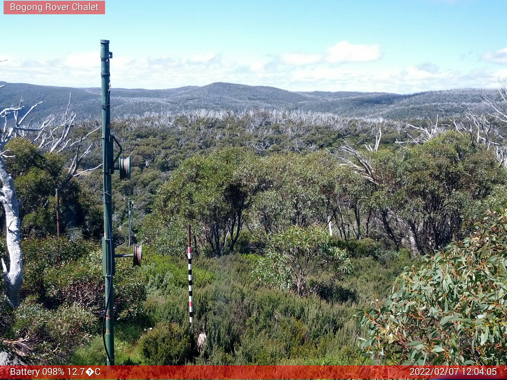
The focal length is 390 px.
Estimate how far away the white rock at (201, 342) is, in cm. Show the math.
Opposite edges: (204, 332), (199, 350)
Real size: about 29.9 cm
Size in the image = sqrt((204 - 199)^2 + (350 - 332)^2) = 19 px
Depth = focal length * real size / size in the image = 390 * 29.9 / 19 = 613.7 cm
